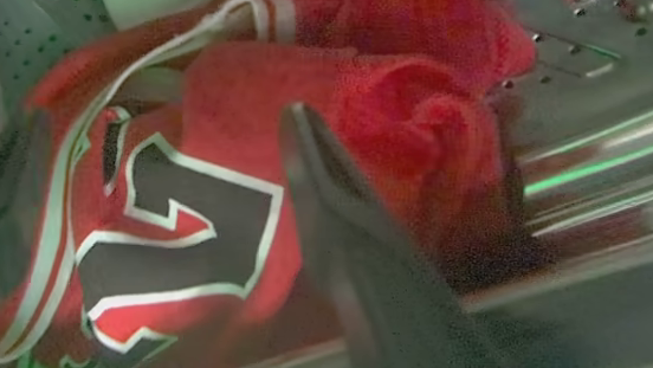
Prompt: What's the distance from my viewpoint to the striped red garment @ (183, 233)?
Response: It's about 14.7 centimetres away.

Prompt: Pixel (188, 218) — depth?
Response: Around 14.7 centimetres.

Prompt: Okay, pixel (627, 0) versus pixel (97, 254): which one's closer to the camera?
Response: Pixel (97, 254) is closer.

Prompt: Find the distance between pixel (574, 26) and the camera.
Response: Approximately 20.9 centimetres.

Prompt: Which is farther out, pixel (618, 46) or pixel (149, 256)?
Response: Pixel (618, 46) is deeper.

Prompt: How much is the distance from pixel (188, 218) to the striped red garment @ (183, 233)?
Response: It comes to 0.4 centimetres.

